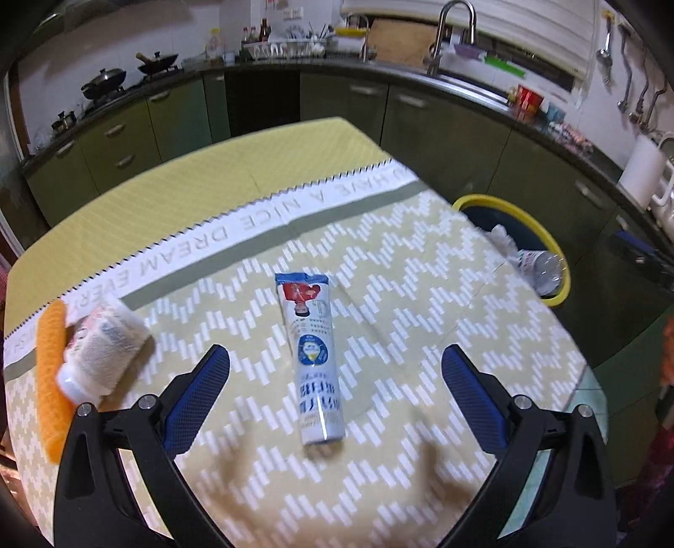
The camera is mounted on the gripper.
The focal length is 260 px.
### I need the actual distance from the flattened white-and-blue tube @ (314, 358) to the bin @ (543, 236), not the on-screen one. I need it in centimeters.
44.9 cm

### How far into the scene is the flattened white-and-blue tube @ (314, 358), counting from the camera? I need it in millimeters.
130 mm

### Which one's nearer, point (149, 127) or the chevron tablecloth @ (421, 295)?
the chevron tablecloth @ (421, 295)

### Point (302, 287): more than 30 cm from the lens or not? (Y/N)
N

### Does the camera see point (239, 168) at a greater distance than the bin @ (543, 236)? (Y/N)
N

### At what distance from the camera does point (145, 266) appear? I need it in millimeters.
195 mm

